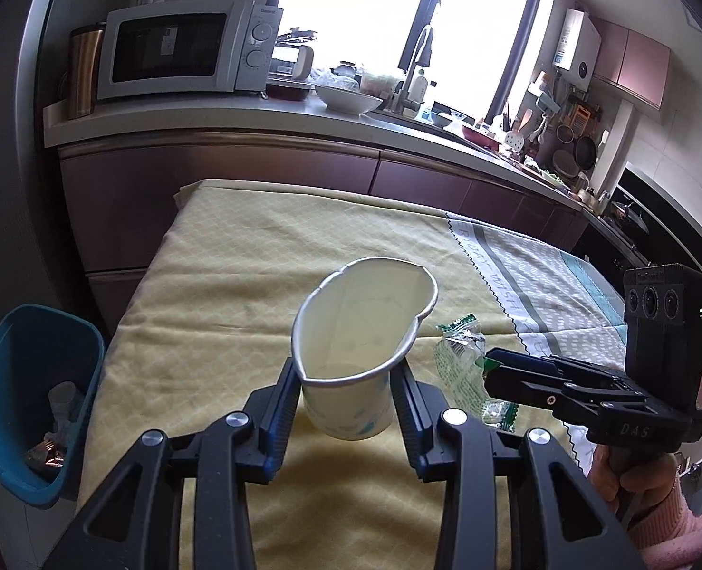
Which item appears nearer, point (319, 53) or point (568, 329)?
point (568, 329)

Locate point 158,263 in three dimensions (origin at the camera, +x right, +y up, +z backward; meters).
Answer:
(-0.166, 0.019, -0.214)

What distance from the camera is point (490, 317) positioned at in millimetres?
295

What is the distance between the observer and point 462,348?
0.16 meters

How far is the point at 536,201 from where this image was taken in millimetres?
981

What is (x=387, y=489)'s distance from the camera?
13.8 cm

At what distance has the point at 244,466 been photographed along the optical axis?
0.206ft

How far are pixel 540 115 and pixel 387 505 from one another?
6.292 feet

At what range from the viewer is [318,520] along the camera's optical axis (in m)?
0.12

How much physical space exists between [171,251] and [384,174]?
540 mm

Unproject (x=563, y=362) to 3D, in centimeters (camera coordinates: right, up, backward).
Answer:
(15.3, -5.5, -16.4)

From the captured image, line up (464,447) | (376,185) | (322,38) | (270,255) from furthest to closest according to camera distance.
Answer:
(322,38)
(376,185)
(270,255)
(464,447)

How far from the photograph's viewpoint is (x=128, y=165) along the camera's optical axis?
0.40 m

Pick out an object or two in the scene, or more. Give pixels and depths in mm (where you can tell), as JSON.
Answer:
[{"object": "wrapper", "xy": [460, 361], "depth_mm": 157}, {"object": "blue trash bin", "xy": [28, 399]}, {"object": "yellow tablecloth", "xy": [227, 285], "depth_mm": 222}, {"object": "kitchen counter", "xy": [246, 119], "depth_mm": 451}, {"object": "crumpled white paper cup", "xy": [356, 342], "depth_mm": 131}, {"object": "microwave", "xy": [175, 52]}]

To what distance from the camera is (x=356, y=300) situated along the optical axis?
13.7 centimetres

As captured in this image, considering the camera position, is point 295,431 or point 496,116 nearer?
point 295,431

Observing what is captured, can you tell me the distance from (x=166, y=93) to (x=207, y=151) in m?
0.28

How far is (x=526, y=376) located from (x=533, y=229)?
123.7 centimetres
